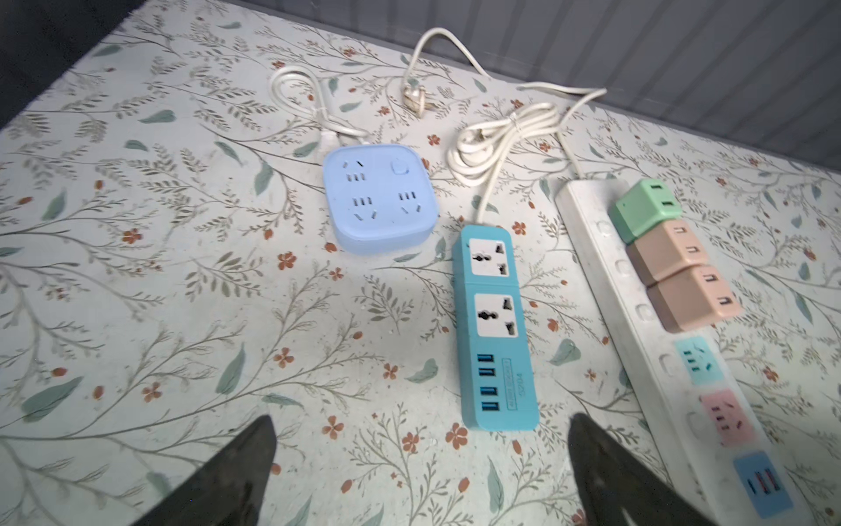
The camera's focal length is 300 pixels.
If this photo were rotated 180 degrees, which would then sit nearer the bottom edge, the white power strip or the green plug?
the green plug

Which side of the gripper, left or right, faces toward the green plug in the camera image?
right

